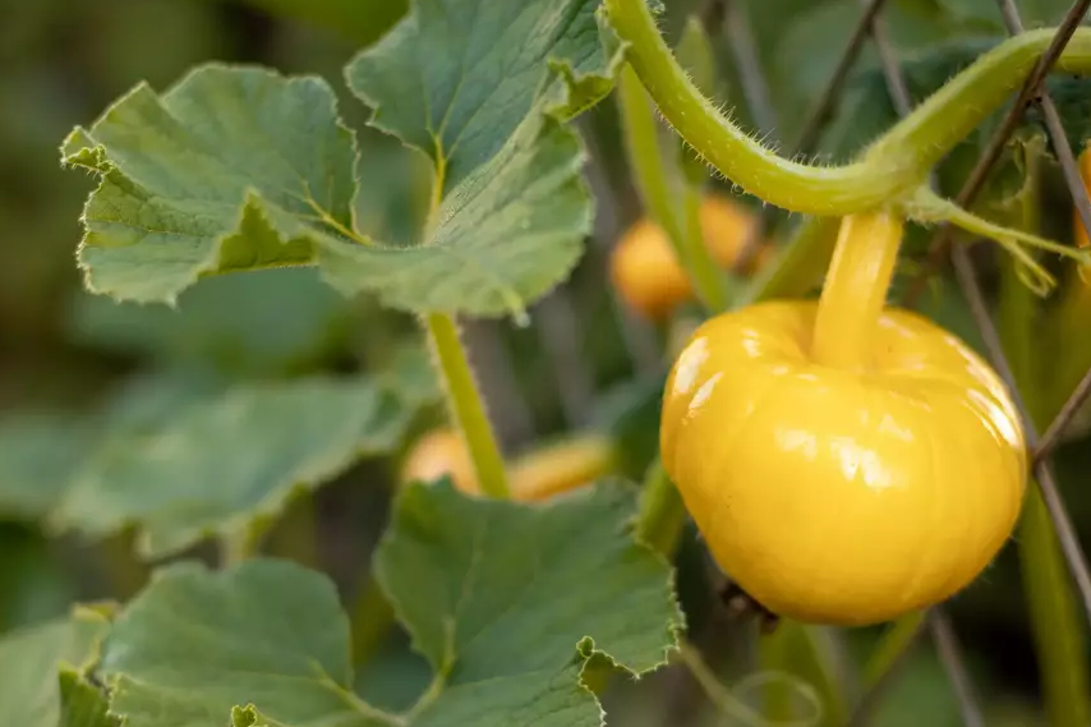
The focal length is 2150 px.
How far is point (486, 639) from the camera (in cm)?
53.9
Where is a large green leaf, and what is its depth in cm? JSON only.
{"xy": [459, 621], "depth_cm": 54.8}
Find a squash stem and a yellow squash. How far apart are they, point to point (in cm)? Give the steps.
Squash stem: pixel (856, 289), depth ≈ 48.0 cm
Yellow squash: pixel (842, 447), depth ≈ 45.4 cm
Difference across the image ≈ 3.6 cm
Depth difference = 48.0 - 45.4 = 2.6 cm
Total distance = √(difference across the image² + depth difference²) = √(3.6² + 2.6²) = 4.4 cm
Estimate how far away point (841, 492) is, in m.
0.453
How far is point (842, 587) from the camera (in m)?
0.463
